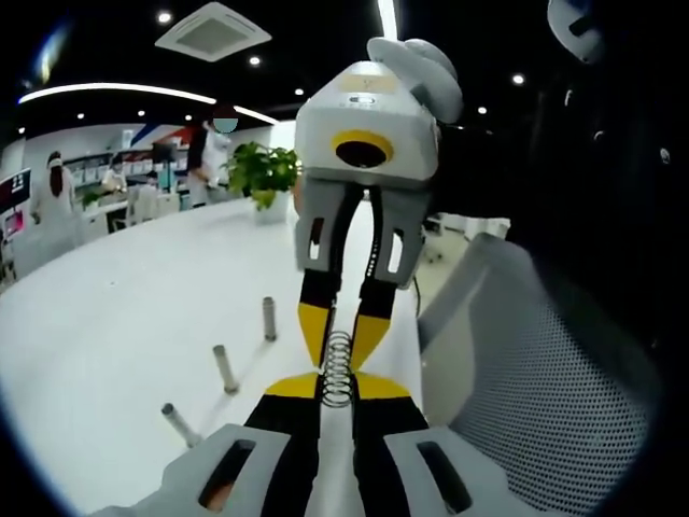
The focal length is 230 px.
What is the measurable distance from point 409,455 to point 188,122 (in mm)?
5553

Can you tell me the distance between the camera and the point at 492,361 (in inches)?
6.81

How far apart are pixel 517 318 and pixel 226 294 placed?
1.329ft

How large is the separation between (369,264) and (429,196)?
5.8 centimetres

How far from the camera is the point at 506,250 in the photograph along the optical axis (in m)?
0.216

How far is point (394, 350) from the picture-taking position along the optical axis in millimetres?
272

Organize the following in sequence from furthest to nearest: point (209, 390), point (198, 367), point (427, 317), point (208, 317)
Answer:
point (427, 317), point (208, 317), point (198, 367), point (209, 390)

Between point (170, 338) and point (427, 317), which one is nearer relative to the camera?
point (170, 338)

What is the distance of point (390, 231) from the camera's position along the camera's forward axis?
0.138 meters

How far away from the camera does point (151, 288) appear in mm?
324

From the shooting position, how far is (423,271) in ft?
8.336

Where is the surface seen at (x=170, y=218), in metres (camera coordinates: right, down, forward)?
(-0.884, -0.247, 0.909)

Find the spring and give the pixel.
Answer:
(336, 372)

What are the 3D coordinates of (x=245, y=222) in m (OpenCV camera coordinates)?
(-0.398, -0.180, 0.868)

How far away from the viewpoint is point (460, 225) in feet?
13.156

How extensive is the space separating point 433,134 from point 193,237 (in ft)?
2.533

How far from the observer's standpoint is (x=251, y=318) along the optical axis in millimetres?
301
